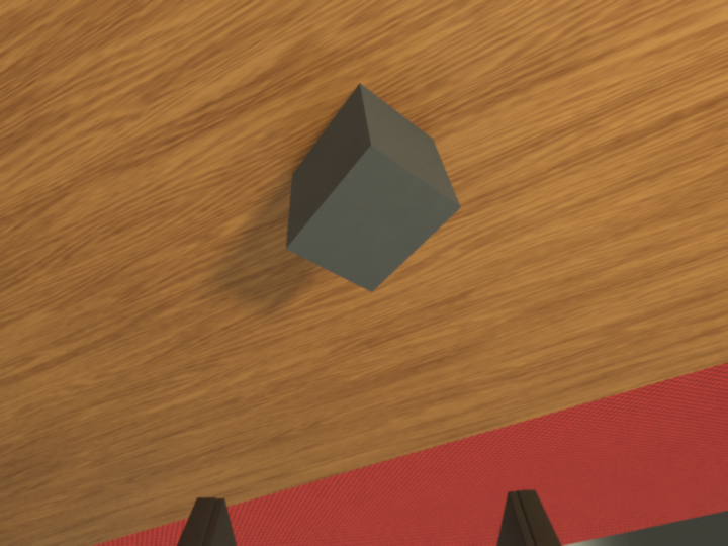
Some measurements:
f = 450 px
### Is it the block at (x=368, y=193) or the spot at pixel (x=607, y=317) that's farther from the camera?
spot at pixel (x=607, y=317)

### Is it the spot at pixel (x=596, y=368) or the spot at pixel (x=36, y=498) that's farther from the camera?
spot at pixel (x=36, y=498)

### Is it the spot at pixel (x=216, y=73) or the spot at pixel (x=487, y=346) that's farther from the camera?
spot at pixel (x=487, y=346)

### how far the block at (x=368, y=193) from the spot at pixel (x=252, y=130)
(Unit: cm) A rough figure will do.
8

